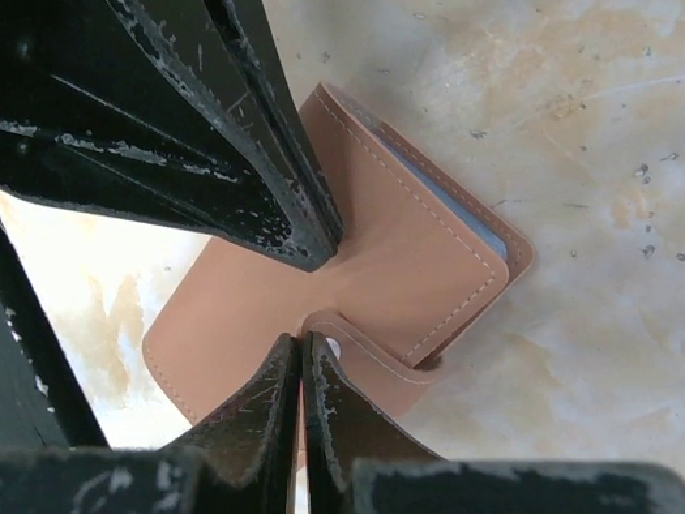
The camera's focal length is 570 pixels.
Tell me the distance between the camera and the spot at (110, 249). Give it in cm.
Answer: ~21.2cm
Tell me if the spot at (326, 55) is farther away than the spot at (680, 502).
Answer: yes
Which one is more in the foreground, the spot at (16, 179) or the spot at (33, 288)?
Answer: the spot at (16, 179)
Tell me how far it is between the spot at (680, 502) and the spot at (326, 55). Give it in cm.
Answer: ~15.7cm
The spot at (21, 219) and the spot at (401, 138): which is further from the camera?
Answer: the spot at (21, 219)
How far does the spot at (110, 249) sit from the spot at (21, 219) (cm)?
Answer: ~4.6cm
